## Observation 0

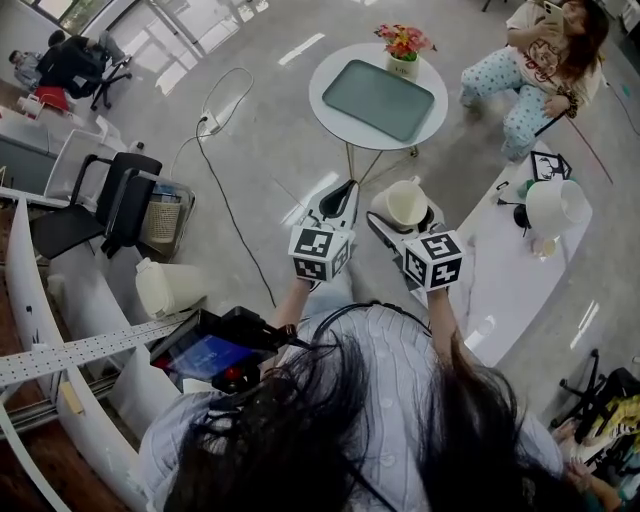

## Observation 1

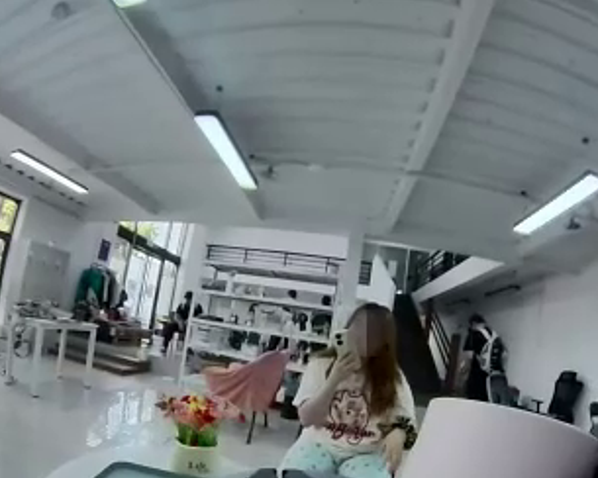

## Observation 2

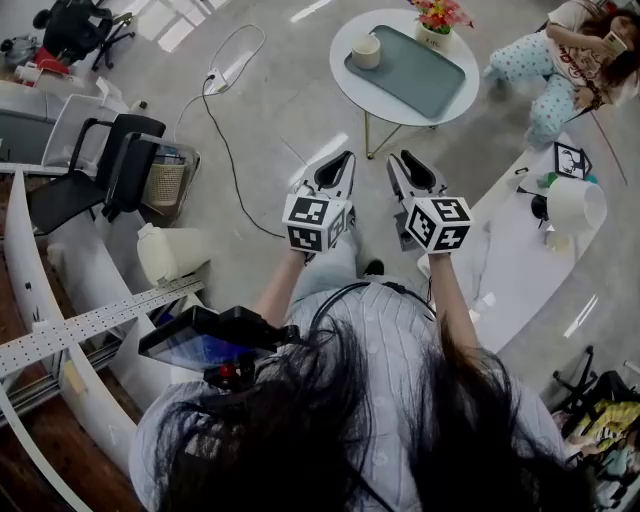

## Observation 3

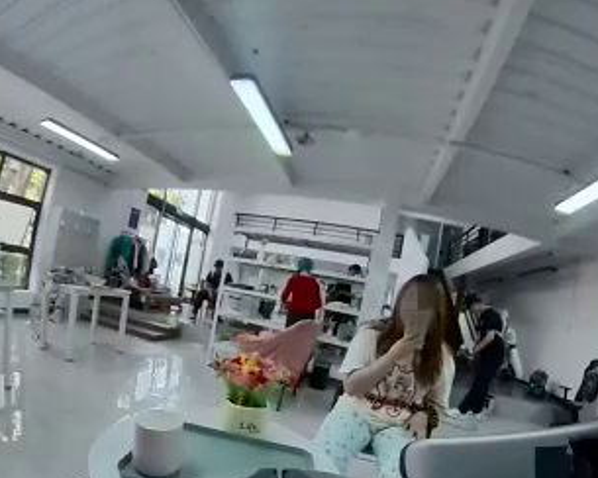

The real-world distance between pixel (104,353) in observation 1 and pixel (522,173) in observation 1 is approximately 5.83 meters.
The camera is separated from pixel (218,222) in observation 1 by 4.65 meters.
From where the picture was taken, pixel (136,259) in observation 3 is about 5.09 meters away.
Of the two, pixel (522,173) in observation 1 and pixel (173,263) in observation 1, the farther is pixel (173,263) in observation 1.
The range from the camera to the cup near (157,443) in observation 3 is 0.34 meters.
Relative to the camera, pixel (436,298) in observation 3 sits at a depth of 1.16 meters.
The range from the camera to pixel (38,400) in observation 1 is 1.85 meters.
